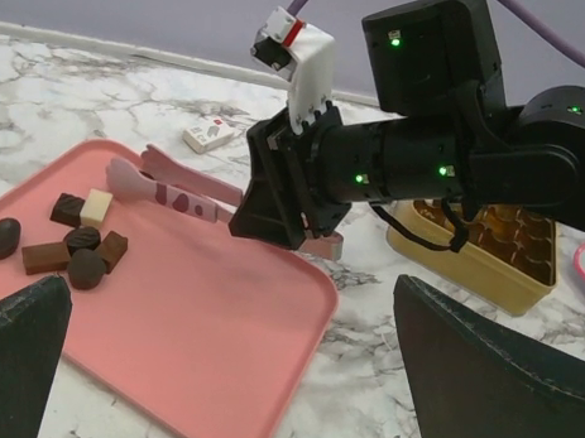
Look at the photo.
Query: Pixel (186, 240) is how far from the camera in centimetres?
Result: 52.7
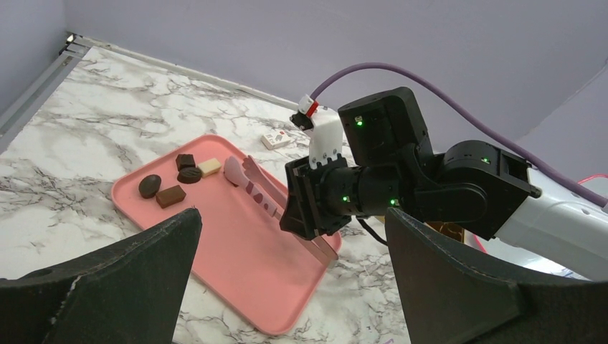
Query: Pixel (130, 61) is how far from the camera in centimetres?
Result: 61.1
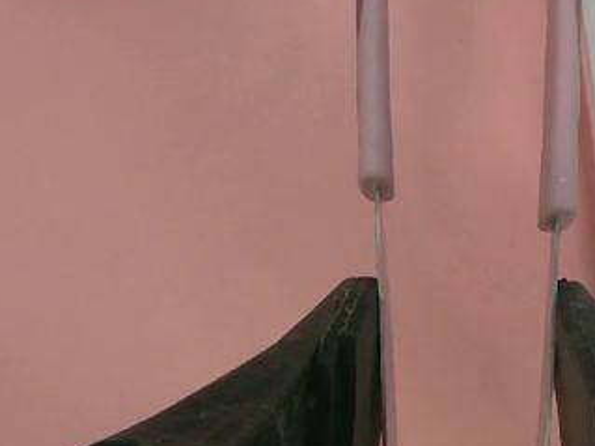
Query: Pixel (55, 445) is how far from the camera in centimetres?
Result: 27.0
